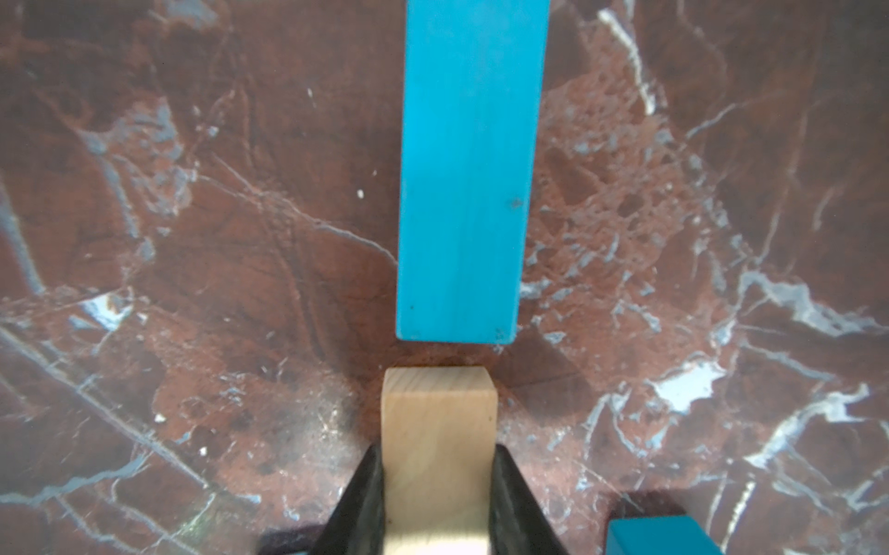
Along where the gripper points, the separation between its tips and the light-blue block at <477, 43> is 0.6 inches.
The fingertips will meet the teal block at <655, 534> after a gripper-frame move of 2.8 inches right, 1.0 inches down and 0.3 inches back.
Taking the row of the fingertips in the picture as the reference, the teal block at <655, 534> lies below it.
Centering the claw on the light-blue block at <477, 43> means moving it 0.3 inches right and 3.9 inches up.
